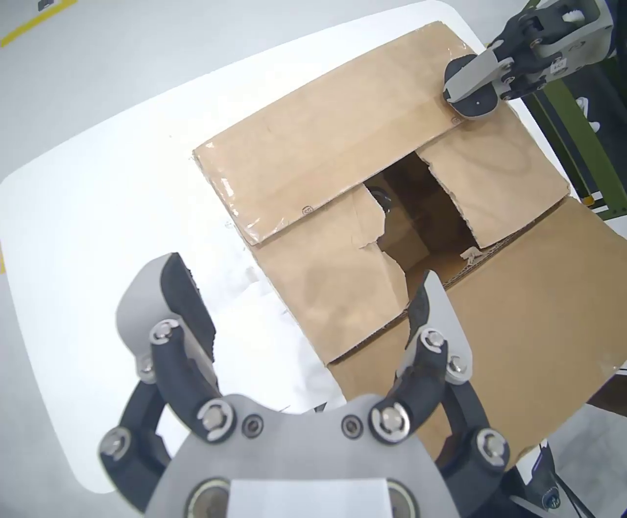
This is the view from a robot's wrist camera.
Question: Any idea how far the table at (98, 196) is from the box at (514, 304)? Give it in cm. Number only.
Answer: 58.9

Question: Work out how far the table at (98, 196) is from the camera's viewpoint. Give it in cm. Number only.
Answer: 38.2

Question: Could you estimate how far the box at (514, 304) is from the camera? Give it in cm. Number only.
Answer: 20.0

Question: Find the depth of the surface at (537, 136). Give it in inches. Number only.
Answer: 15.7

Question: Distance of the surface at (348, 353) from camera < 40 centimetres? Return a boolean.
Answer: true

